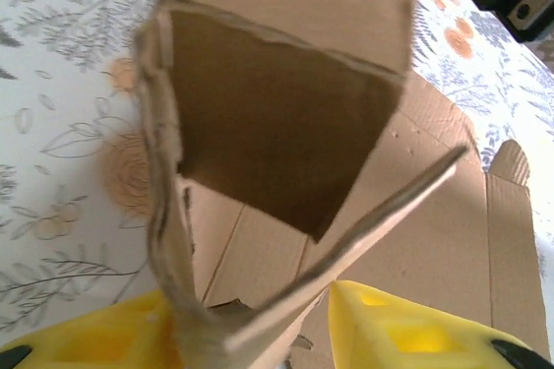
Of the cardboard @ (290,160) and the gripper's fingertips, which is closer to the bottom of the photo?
The gripper's fingertips are nearer the bottom of the photo than the cardboard @ (290,160).
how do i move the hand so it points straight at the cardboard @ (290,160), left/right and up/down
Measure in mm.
5 millimetres right and 43 millimetres up, roughly.
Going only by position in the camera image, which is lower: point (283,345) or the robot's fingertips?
Point (283,345) is lower in the camera image.
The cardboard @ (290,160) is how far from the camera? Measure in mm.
The camera is 66 millimetres from the cardboard @ (290,160).
